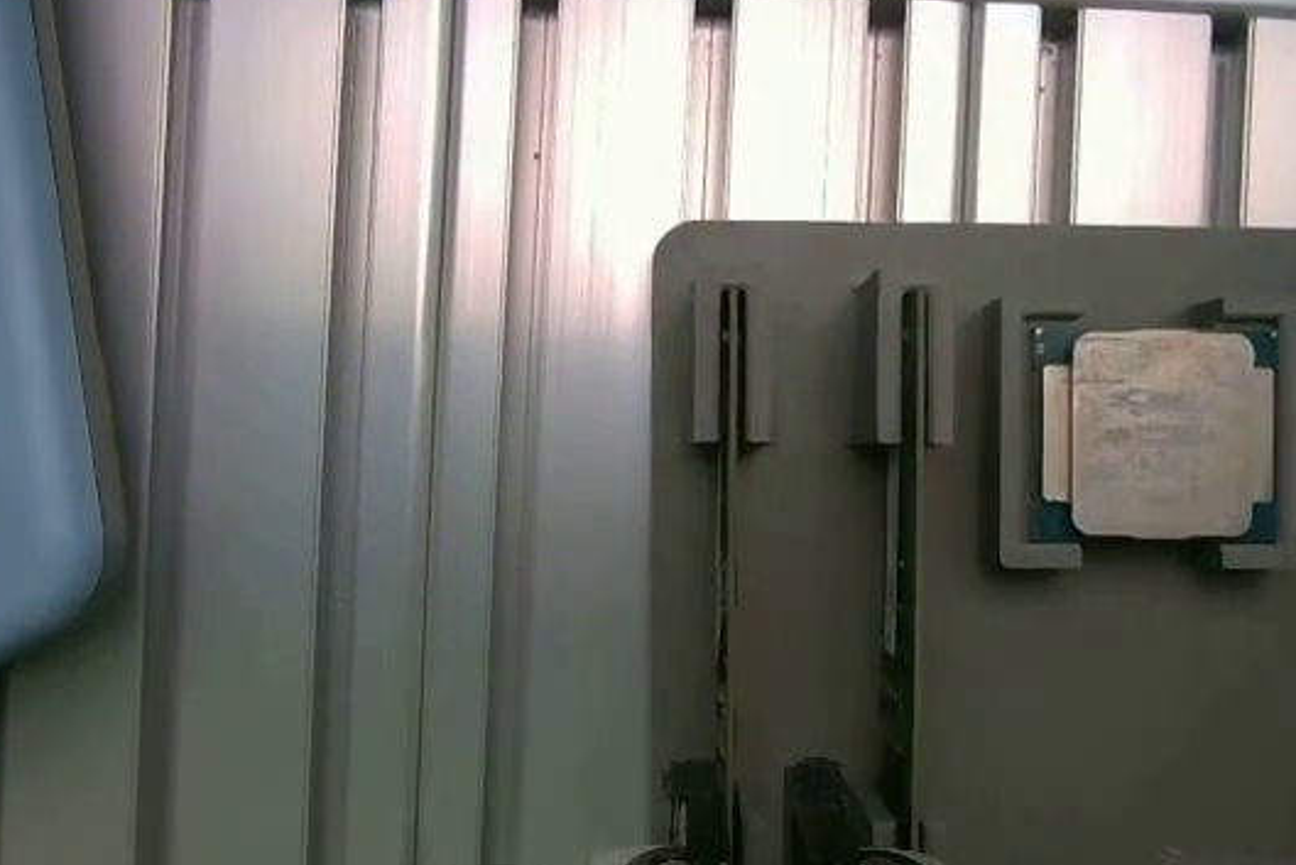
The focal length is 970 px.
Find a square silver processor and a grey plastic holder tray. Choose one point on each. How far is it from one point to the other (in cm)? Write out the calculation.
Square silver processor: at (1172, 405), depth ~ 19.9 cm
Grey plastic holder tray: at (1128, 709), depth ~ 21.3 cm
Difference in the image plane ~ 6.7 cm
Depth difference = 21.3 - 19.9 = 1.4 cm
Total distance = sqrt(difference in the image plane**2 + depth difference**2) = sqrt(6.7**2 + 1.4**2) = 6.8 cm
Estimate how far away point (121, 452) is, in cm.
21.7
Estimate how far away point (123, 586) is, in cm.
21.7
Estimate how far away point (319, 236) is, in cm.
21.9
